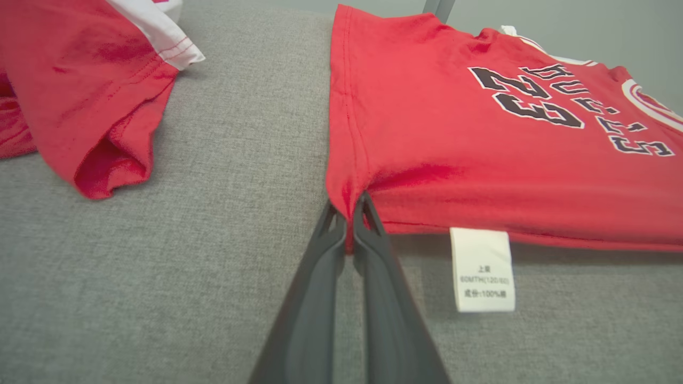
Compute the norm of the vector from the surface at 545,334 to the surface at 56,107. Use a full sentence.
Measured in 3D, the distance from the surface at 545,334 to the surface at 56,107 is 0.265 meters.
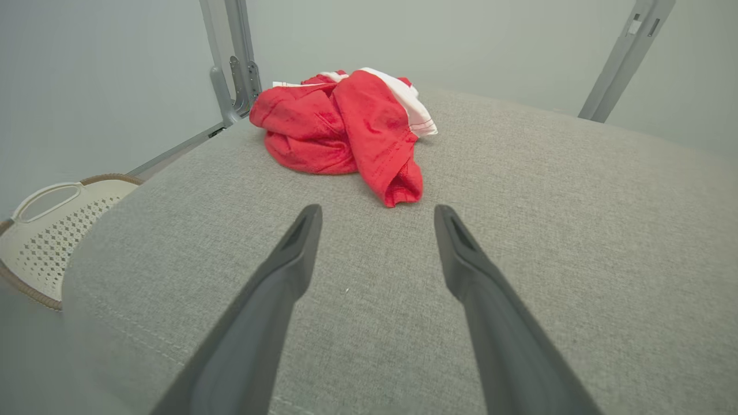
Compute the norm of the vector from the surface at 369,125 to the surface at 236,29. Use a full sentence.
Measured in 3D, the distance from the surface at 369,125 to the surface at 236,29 is 0.837 meters.
